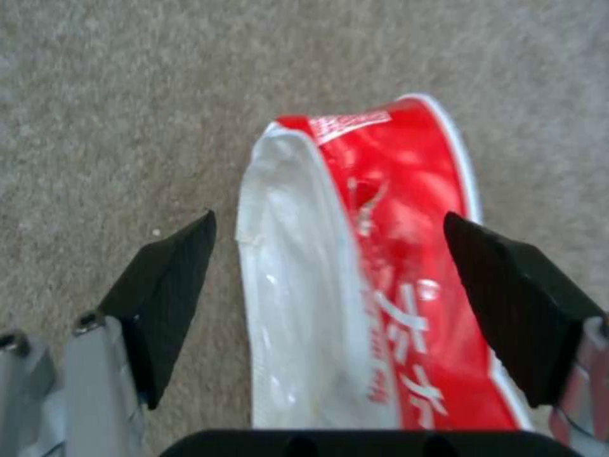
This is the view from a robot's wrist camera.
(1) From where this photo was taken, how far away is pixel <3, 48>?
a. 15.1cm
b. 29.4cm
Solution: a
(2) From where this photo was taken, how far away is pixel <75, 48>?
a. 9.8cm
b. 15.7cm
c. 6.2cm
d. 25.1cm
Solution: b
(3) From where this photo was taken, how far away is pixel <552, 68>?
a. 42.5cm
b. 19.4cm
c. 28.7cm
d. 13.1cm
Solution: b
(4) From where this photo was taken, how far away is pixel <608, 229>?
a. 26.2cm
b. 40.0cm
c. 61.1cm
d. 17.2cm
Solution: d
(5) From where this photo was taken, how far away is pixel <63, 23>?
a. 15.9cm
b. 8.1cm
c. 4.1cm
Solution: a
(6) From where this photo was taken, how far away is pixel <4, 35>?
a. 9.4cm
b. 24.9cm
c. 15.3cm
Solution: c
